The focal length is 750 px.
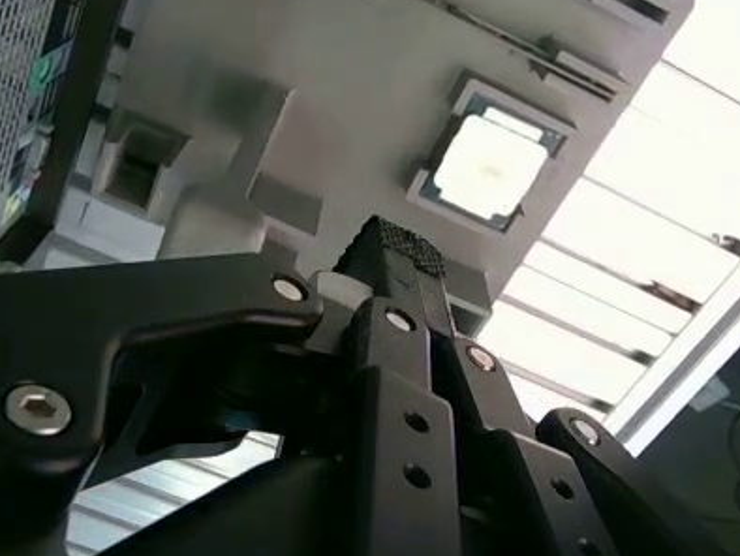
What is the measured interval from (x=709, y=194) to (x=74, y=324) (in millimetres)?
359

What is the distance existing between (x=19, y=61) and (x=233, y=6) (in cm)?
9.8

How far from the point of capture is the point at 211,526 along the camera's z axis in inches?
2.90

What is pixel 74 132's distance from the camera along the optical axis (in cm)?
34.6

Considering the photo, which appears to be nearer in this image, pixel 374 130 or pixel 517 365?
pixel 374 130

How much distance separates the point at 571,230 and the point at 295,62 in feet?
0.53

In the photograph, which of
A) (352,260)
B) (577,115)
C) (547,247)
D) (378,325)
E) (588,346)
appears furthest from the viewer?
(588,346)

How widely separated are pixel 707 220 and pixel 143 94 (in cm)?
28.6

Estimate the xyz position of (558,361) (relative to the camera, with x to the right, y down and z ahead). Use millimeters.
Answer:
(108, 48, 430)

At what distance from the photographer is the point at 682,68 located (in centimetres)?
34.7

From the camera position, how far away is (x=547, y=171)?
362 millimetres

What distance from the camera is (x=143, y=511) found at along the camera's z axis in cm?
48.7

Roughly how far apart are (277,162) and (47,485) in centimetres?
30.6

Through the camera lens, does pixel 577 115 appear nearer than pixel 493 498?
No

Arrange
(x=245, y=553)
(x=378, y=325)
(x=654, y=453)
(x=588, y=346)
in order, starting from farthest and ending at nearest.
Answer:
(x=654, y=453) → (x=588, y=346) → (x=378, y=325) → (x=245, y=553)

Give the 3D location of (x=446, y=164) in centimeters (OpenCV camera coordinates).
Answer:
(3.5, -5.2, 34.8)

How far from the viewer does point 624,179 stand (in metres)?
0.37

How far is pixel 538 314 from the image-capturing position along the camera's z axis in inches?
16.29

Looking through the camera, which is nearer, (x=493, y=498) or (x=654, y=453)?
(x=493, y=498)

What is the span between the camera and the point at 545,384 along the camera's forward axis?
0.44 metres

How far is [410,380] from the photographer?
10.8 cm

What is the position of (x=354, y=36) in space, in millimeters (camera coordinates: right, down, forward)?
(-7, -107, 334)
